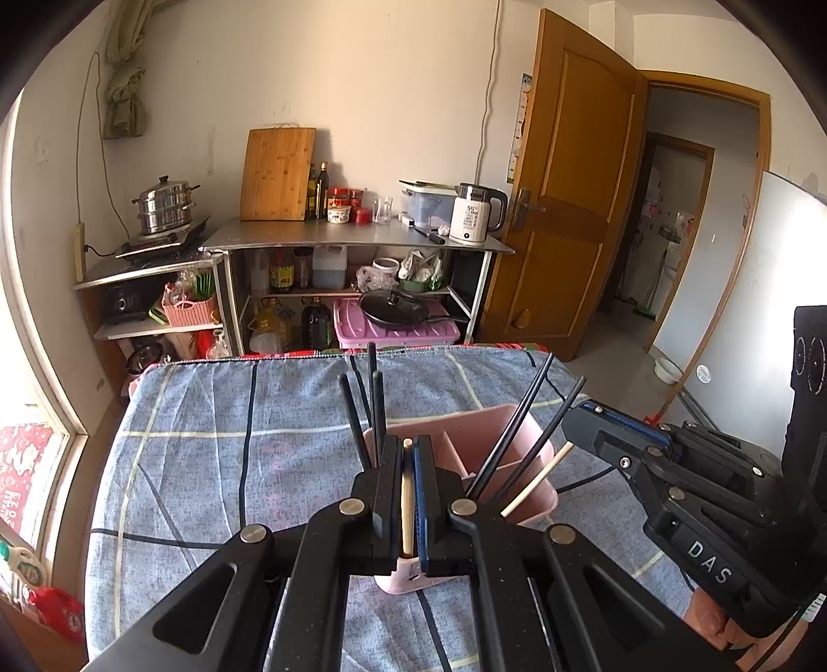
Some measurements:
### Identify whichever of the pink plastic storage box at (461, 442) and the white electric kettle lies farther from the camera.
white electric kettle

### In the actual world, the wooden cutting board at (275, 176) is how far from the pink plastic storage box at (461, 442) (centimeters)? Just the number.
137.8

